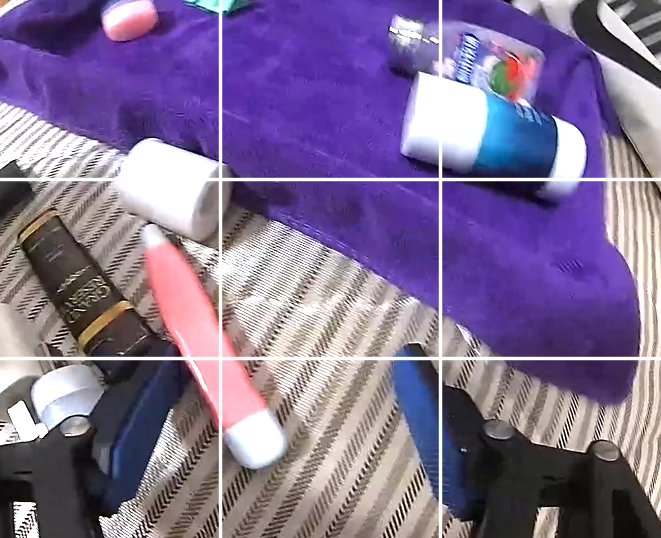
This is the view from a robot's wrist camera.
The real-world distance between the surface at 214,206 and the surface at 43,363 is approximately 0.08 metres.
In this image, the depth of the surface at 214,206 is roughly 0.13 metres.
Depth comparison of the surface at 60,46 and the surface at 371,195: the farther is the surface at 60,46.
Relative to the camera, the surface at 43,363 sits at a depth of 0.09 metres.
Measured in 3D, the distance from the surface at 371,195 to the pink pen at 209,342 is 0.06 metres.
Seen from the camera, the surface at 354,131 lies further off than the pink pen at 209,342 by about 0.06 metres.
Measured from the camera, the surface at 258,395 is 0.11 metres away.
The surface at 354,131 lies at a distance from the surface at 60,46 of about 0.20 metres.
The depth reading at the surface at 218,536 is 0.09 metres.
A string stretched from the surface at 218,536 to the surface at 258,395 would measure 0.05 metres.
